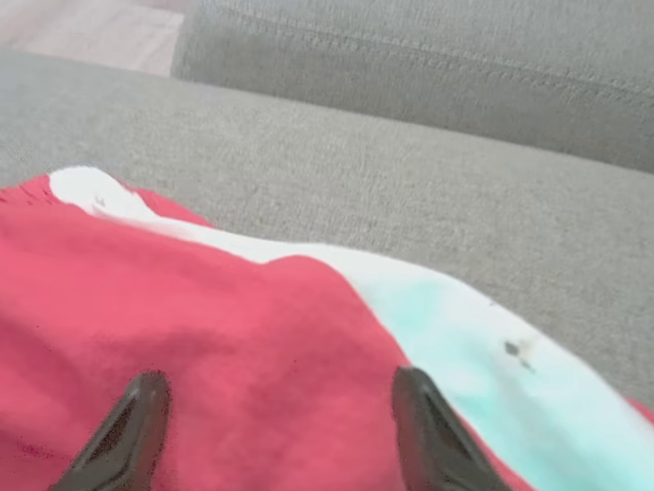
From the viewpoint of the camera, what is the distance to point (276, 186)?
0.214 metres

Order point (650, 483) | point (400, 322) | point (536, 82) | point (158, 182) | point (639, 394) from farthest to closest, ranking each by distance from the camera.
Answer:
point (536, 82) > point (158, 182) > point (639, 394) > point (400, 322) > point (650, 483)

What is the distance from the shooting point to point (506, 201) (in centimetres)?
22.4

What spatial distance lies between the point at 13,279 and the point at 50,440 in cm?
3.7

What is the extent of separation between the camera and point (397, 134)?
25.7cm

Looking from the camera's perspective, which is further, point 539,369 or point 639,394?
point 639,394

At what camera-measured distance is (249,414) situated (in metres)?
0.098

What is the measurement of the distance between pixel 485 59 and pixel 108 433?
36.5 centimetres

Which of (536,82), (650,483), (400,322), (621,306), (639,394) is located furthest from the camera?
(536,82)

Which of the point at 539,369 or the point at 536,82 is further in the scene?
the point at 536,82

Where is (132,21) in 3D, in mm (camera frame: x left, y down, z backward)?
(364, -413, -1087)

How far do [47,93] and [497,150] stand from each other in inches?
7.89

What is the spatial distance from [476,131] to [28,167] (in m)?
0.289

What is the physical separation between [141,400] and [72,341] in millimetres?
22

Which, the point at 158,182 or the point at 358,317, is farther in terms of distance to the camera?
the point at 158,182

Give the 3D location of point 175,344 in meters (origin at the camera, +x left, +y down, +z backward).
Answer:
(0.029, 0.019, -0.104)

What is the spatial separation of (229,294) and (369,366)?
3.2cm

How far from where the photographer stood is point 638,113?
37.9cm

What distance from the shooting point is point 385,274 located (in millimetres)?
122

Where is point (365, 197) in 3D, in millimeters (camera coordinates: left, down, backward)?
(-14, -17, -216)

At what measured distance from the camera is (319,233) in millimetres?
194

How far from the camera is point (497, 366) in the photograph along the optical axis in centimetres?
11.1

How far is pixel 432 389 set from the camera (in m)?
0.098
